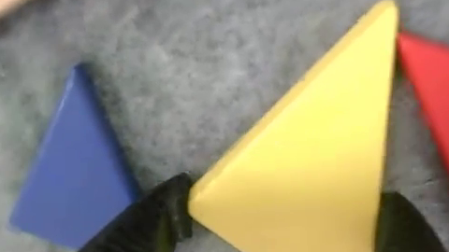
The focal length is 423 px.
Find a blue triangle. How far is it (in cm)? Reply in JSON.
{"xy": [72, 172], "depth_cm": 11.4}
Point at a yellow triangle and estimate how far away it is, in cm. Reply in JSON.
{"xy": [314, 192], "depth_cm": 11.3}
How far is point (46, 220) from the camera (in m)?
0.120
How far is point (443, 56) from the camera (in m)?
0.097
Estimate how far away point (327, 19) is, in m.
0.102
